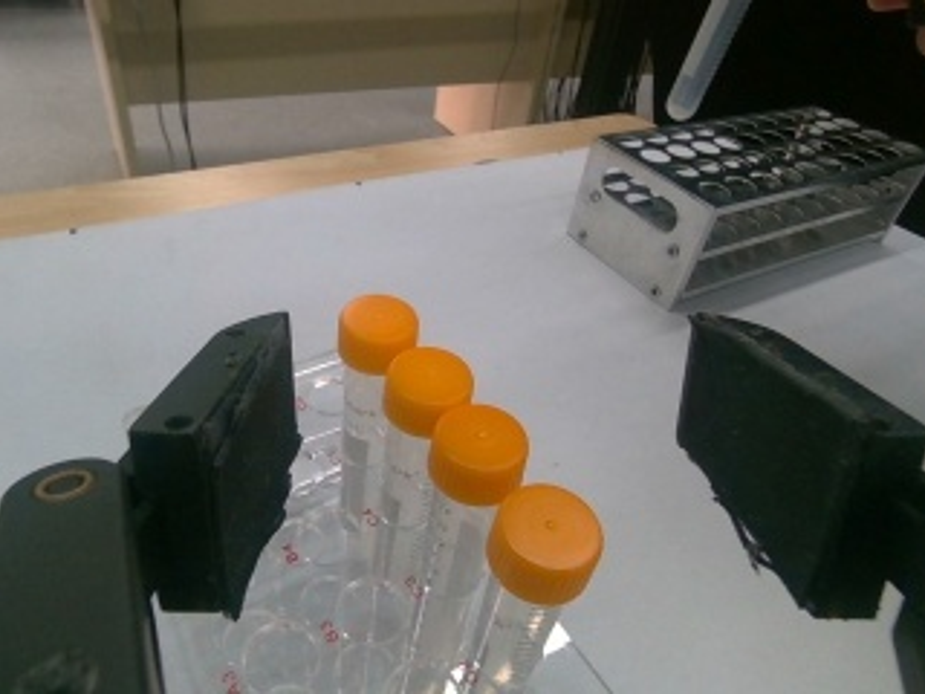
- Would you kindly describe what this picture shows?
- The picture shows a row of four clear tubes with orange caps standing in a transparent rack between two dark gripper fingers, with a metal rack farther back on a white-topped table.
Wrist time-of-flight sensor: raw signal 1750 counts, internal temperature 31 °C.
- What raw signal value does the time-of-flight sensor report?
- 1750 counts.
- Estimate the physical length of the metal rack near x=750, y=203 from the picture. Tell me briefly.
- around 0.263 meters
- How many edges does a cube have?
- A cube has twelve edges.
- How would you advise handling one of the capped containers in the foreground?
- It should be grasped gently, kept upright, and lifted straight up so that its neighbours are not disturbed.
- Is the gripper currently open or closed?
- The gripper is open.
